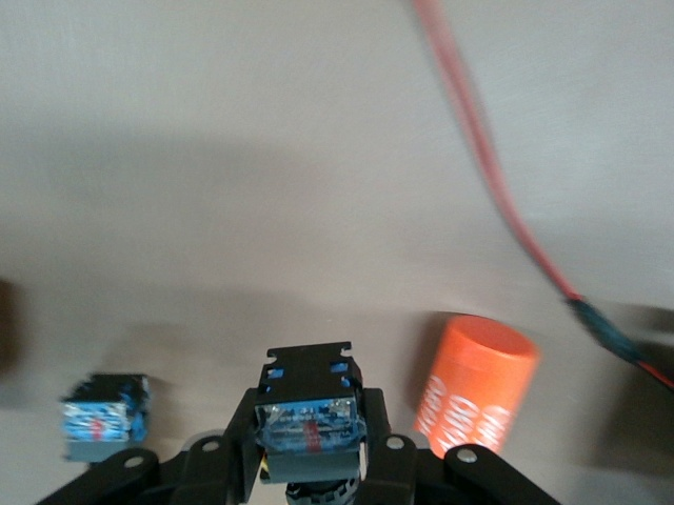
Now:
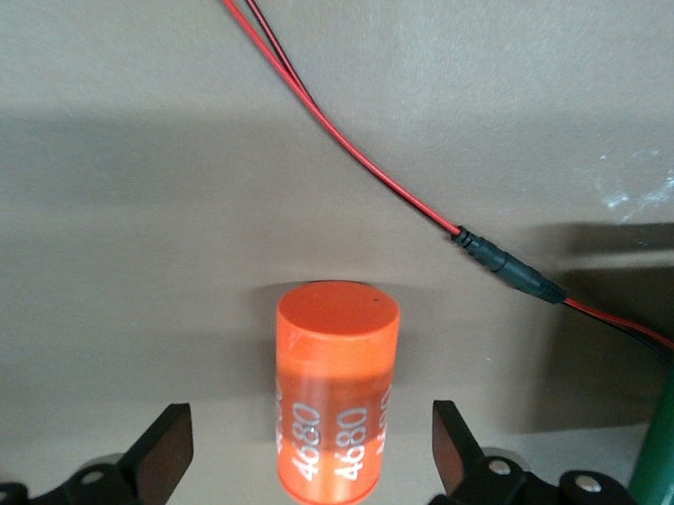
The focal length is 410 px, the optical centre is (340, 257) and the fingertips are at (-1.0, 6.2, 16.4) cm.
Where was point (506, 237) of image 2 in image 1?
[607, 308]
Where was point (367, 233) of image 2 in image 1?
[513, 287]
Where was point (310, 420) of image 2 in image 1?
[464, 410]
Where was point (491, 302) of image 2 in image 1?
[584, 355]
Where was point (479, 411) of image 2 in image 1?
[556, 440]
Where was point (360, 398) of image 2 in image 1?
[505, 401]
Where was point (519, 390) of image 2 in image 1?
[590, 430]
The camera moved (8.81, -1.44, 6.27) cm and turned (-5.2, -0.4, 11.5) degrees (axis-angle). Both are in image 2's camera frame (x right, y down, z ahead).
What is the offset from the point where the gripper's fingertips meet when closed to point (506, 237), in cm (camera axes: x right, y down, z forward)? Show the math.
Same point in image 1: (607, 308)
Lens distortion: small
Corrected for the turn = (607, 308) rotated by (5.2, 0.4, -11.5) degrees = (612, 216)
Parallax in x = 612 - 506 = 106 px
Pixels from centre = 612 - 340 = 272 px
Depth = (focal length × move right - pixels from centre × move ahead) / parallax = (410 × 8.81 - 272 × 6.27) / 106 = (3612.1 - 1705.44) / 106 = 1906.66 / 106 = 18.0 cm
Right of the camera = (x - centre x) × depth / focal length = (506 - 340) × 18.0 / 410 = 7.3 cm
Down from the camera = (y - centre y) × depth / focal length = (237 - 257) × 18.0 / 410 = -0.9 cm
From the fingertips = (right, down, depth) - fingertips = (7.3, -0.9, 18.0) - (-1.0, 6.2, 16.4) = (8.3, -7.1, 1.6) cm
Between the fingers? no
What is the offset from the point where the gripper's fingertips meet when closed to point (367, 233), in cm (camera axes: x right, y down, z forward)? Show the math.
Same point in image 1: (513, 287)
Lens distortion: small
Corrected for the turn = (513, 287) rotated by (5.2, 0.4, -11.5) degrees = (515, 215)
Parallax in x = 515 - 367 = 148 px
Pixels from centre = 515 - 340 = 175 px
Depth = (focal length × move right - pixels from centre × move ahead) / parallax = (410 × 8.81 - 175 × 6.27) / 148 = (3612.1 - 1097.25) / 148 = 2514.85 / 148 = 17.0 cm
Right of the camera = (x - centre x) × depth / focal length = (367 - 340) × 17.0 / 410 = 1.1 cm
Down from the camera = (y - centre y) × depth / focal length = (233 - 257) × 17.0 / 410 = -1.0 cm
From the fingertips = (right, down, depth) - fingertips = (1.1, -1.0, 17.0) - (-1.0, 6.2, 16.4) = (2.1, -7.2, 0.6) cm
Between the fingers? no
